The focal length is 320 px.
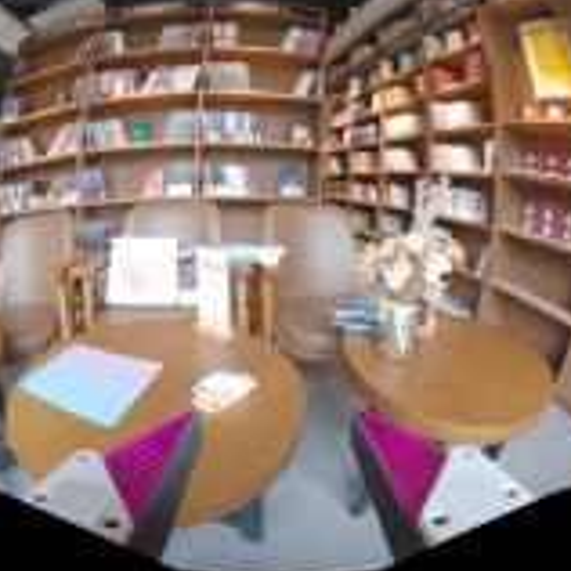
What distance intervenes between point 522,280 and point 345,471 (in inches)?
66.75

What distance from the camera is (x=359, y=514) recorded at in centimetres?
73.5

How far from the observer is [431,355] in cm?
69.0

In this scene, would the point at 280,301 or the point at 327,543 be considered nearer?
the point at 327,543

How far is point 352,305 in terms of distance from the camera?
0.87 metres

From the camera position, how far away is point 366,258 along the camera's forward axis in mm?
616

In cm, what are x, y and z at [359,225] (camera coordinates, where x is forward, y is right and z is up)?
(393.5, 94.9, 76.6)

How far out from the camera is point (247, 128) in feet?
6.34

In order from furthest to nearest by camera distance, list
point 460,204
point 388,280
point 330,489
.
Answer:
1. point 460,204
2. point 330,489
3. point 388,280

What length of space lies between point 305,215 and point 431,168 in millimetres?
1563

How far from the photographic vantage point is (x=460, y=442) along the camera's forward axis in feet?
1.52

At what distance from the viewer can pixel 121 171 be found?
6.755 feet

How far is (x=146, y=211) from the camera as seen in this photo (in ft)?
4.13

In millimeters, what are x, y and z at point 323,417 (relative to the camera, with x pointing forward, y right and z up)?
(1206, 157, -535)

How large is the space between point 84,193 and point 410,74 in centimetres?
288.7

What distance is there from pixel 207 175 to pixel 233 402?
1816 millimetres

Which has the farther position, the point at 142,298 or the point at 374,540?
the point at 142,298

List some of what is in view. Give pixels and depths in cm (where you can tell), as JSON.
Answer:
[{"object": "small white computer mouse", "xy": [225, 392], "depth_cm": 48.8}, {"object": "round wooden table", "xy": [146, 428]}]
